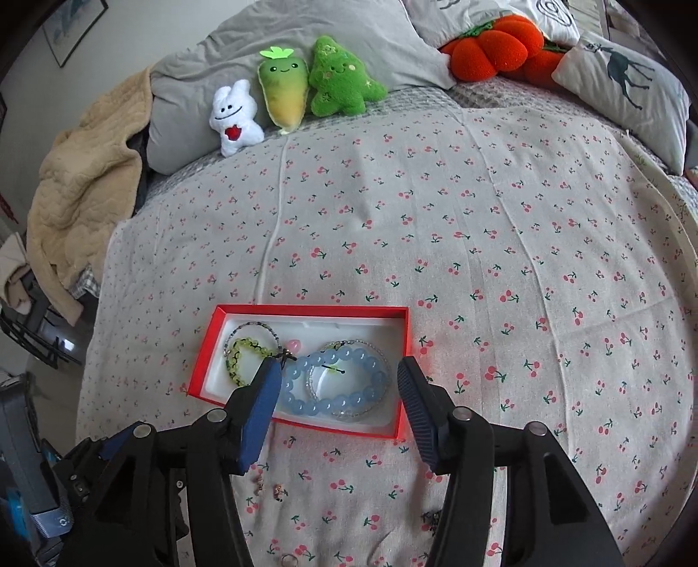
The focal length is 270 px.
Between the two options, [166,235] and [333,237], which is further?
[166,235]

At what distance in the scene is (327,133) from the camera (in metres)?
0.387

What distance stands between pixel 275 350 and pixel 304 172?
0.897 feet

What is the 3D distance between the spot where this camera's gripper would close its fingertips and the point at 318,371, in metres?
0.079

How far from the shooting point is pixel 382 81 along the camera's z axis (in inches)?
19.04

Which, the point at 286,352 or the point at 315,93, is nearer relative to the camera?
the point at 286,352

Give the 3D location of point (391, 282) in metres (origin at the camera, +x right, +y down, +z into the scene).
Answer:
(0.049, -0.011, 0.259)

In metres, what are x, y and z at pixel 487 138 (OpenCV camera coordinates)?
(0.216, -0.231, 0.306)

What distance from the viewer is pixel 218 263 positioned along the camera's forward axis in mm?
348

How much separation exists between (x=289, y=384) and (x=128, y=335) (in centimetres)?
36.0

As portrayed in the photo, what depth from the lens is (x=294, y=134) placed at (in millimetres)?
425

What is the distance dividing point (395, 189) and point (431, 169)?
6.0 cm

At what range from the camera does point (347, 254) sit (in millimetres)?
283

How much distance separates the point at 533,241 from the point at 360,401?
0.243 m

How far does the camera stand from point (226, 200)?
403 millimetres

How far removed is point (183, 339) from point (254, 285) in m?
0.120

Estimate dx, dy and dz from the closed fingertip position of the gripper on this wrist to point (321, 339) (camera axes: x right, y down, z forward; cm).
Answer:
(-1.7, 0.0, 8.5)

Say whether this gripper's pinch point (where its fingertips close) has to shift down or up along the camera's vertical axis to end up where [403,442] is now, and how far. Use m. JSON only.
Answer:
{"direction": "down", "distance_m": 0.080}

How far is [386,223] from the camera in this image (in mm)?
300

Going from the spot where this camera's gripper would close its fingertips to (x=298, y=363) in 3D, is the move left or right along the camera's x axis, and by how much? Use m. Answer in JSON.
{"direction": "left", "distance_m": 0.035}

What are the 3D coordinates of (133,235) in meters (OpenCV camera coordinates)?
(-0.515, -0.145, 0.504)

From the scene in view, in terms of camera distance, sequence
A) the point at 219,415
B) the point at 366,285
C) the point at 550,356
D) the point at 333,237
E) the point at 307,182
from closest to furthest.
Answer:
the point at 219,415, the point at 550,356, the point at 366,285, the point at 333,237, the point at 307,182

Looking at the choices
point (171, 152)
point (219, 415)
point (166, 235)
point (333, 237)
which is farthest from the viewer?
point (171, 152)

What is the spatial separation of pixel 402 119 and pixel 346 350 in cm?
37.6

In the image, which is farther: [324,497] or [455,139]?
[455,139]

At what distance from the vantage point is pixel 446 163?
0.311 meters

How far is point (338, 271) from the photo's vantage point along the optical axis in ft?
0.919
